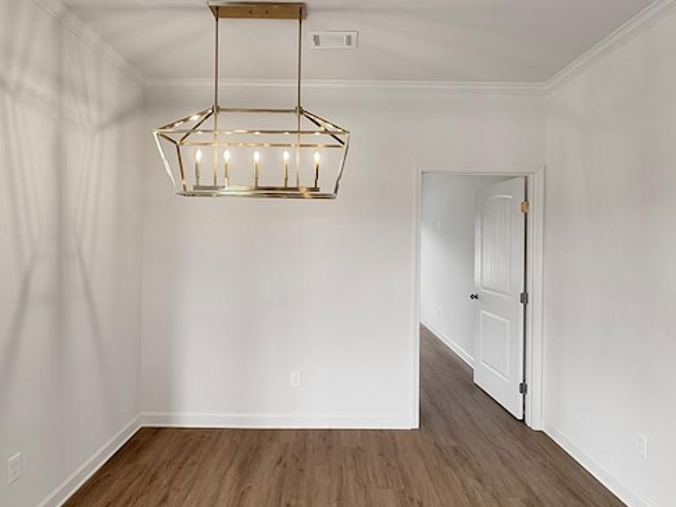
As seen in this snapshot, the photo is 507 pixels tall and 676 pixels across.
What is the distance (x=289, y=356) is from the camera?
12.2 feet

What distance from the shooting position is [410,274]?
12.2 ft

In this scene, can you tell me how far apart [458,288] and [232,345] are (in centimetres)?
365

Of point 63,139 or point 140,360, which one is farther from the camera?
point 140,360

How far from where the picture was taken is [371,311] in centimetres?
372

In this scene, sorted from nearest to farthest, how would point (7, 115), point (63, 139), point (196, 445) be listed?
point (7, 115) < point (63, 139) < point (196, 445)

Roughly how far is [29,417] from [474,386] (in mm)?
3955

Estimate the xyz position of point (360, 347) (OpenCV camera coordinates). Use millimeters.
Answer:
(175, 755, 3717)

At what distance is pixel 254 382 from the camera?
3.70 m

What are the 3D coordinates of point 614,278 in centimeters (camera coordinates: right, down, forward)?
(166, 15, 285)

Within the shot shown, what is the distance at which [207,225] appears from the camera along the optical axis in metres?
3.74

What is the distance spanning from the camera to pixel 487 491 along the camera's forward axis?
2.76 meters

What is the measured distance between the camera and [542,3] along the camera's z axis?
2.52 meters

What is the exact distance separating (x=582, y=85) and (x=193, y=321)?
130 inches

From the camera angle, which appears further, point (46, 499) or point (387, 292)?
point (387, 292)

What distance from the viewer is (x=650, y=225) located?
8.37 feet

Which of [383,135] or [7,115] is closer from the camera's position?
[7,115]

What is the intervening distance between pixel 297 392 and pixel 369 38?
2.58m

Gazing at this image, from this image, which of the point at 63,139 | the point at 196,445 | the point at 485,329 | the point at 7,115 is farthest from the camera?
the point at 485,329

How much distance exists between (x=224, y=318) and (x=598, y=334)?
2.66m

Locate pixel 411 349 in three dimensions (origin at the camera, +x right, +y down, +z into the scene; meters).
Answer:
(0.58, 0.77, 3.72)

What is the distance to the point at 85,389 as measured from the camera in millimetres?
2838

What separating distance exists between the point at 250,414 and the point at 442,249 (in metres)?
4.41
